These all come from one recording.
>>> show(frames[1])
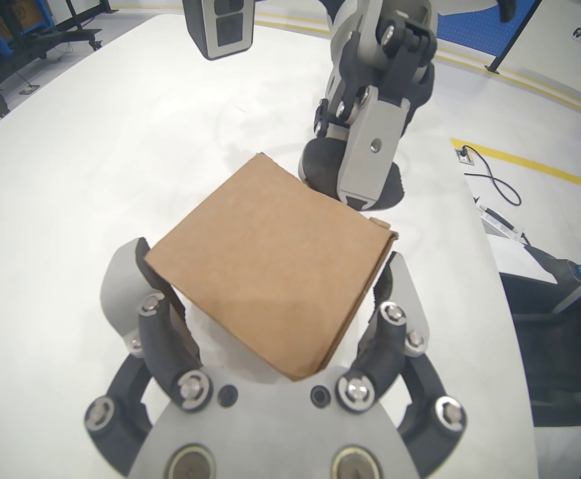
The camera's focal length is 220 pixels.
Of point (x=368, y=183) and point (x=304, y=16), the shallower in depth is point (x=368, y=183).
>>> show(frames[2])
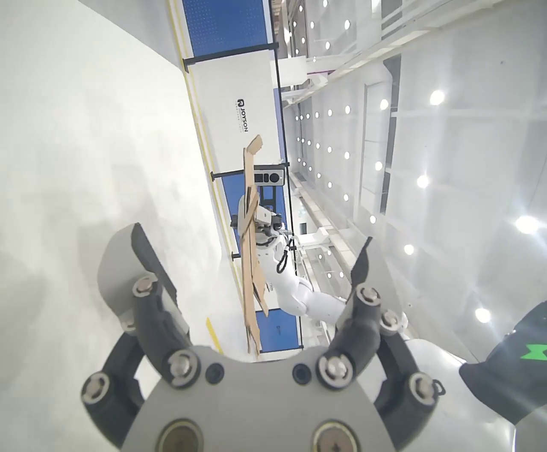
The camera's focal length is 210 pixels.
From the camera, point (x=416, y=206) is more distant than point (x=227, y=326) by 120.8 cm.
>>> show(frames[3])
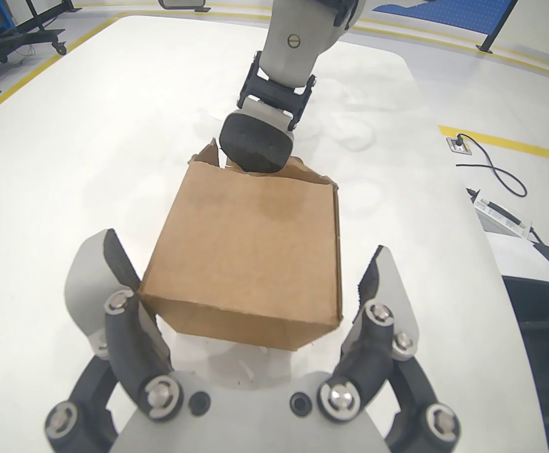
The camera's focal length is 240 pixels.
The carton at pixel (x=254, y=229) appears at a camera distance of 10.8 cm.
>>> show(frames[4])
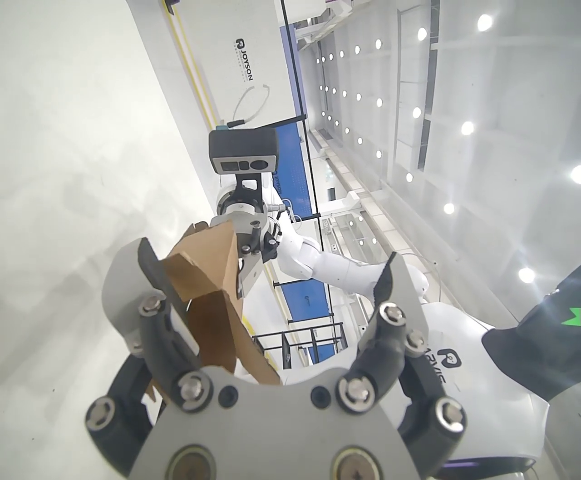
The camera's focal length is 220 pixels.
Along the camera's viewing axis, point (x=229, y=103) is 256.2 cm out.
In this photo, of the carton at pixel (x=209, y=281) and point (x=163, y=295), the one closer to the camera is point (x=163, y=295).
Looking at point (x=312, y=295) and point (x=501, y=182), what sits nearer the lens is point (x=501, y=182).
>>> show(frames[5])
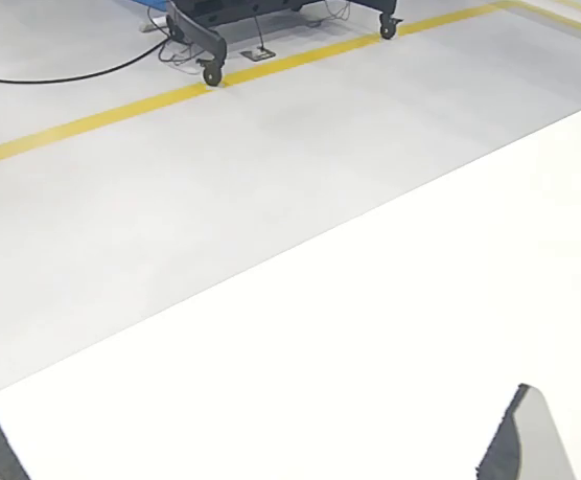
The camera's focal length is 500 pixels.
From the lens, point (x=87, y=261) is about 127.6 cm away.
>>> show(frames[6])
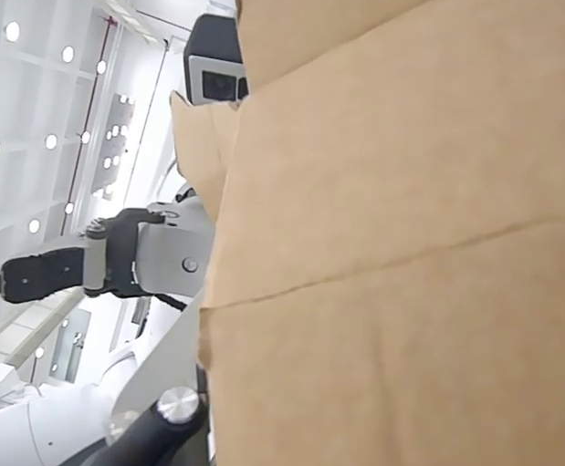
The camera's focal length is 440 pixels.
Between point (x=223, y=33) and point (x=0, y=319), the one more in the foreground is point (x=223, y=33).
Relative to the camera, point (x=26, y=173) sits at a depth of 624.7 cm.
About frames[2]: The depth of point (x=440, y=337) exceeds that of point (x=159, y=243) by 341.5 cm.
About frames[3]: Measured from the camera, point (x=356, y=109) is 34.6 cm away.
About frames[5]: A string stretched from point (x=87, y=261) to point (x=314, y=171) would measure 76.5 cm.
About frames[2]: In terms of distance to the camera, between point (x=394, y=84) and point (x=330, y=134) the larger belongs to point (x=330, y=134).
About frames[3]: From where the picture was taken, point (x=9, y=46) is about 143.0 cm away.
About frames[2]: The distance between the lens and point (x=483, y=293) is 302.4 cm.
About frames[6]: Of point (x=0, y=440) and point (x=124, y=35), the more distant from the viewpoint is point (x=124, y=35).
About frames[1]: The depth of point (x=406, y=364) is 7.6 cm.
